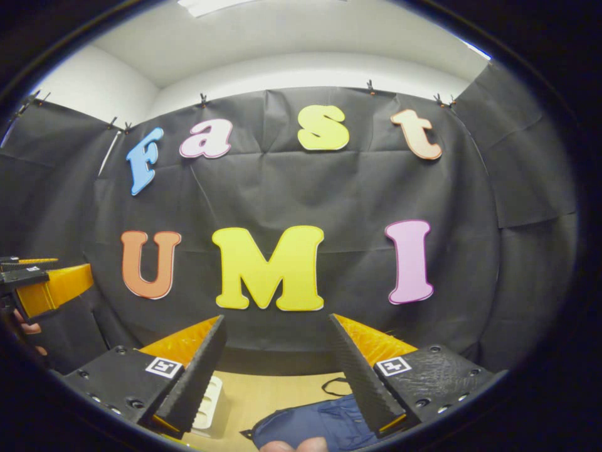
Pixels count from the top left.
**Question:** am i right that the spot at pixel (99, 197) is further from camera than the table at (276, 392)
(Y/N)
**Answer:** Y.

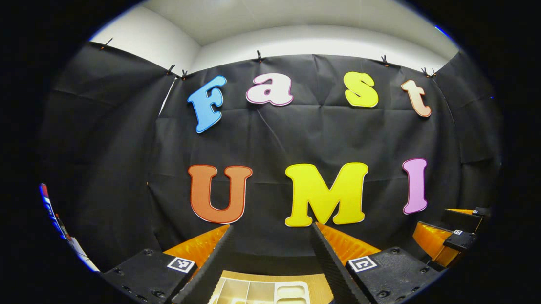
**Question:** am i right that the spot at pixel (237, 231) is further from camera than the spot at pixel (163, 96)
(Y/N)
**Answer:** N.

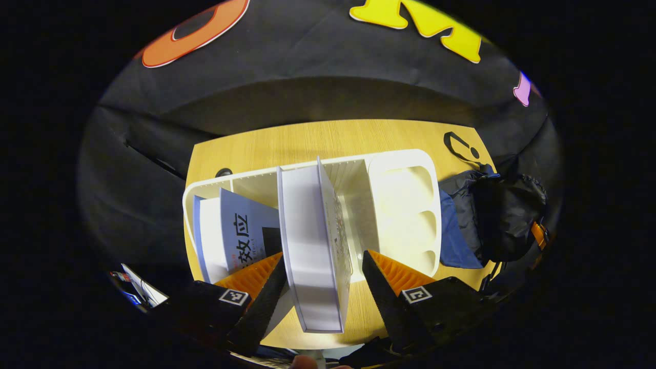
**Question:** am i right that the wooden table at (317, 138) is further from camera than the blue-covered book at (241, 230)
(Y/N)
**Answer:** Y.

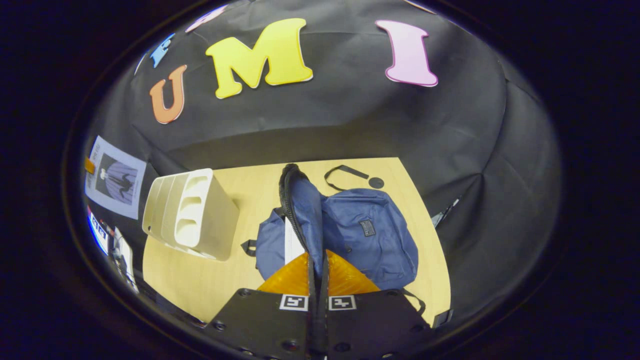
**Question:** am i right that the blue schoolbag at (370, 235) is further from camera than the black strap at (358, 173)
(Y/N)
**Answer:** N.

